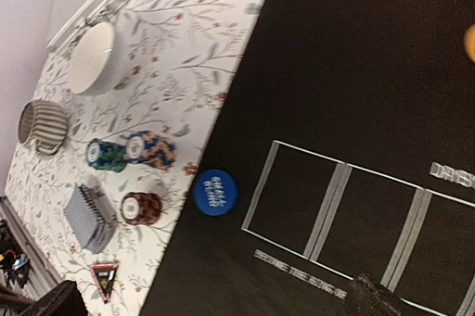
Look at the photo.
Lateral offset, tool tip to the glossy blue button?

The side offset from the fingertips to the glossy blue button works out to 0.5 centimeters to the right.

gripper has to go left to reach the white bowl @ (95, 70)?

Yes

What's the camera depth reading for the white bowl?

In camera coordinates, the white bowl has a depth of 45.0 centimeters.

